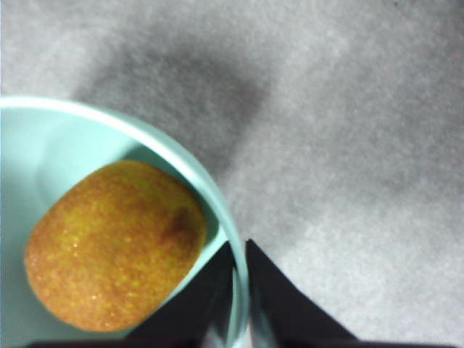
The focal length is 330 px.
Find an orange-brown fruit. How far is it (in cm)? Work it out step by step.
Location: (112, 243)
Edge pixels: (60, 198), (168, 294)
Size in pixels = √((168 − 60)² + (294 − 198)²) = 144 px
Actual size ≈ 4.8 cm
Distance from the camera = focal length × actual size / size in pixels = 330 × 4.8 / 144 = 11.0 cm
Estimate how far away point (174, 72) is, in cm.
13.7
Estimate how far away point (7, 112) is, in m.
0.109
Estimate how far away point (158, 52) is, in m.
0.136
